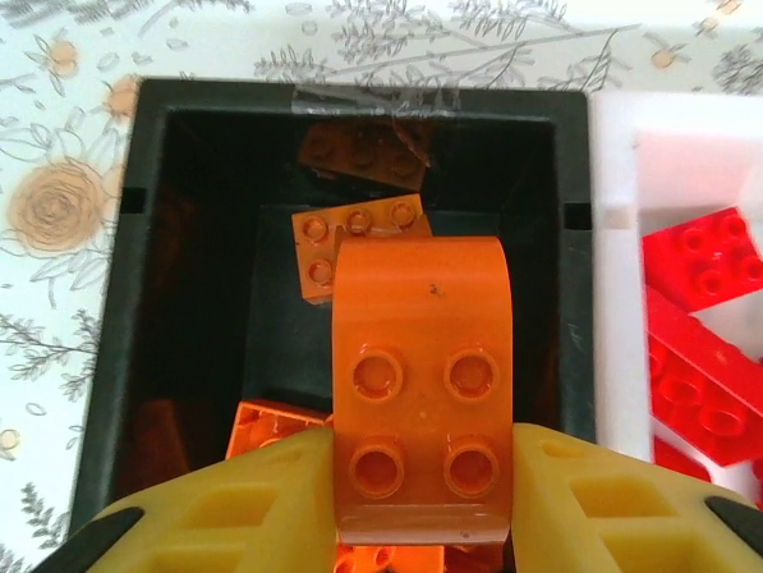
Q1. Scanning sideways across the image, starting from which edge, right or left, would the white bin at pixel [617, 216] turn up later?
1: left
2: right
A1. 1

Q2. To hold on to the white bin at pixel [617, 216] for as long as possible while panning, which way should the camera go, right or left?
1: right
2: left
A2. 1

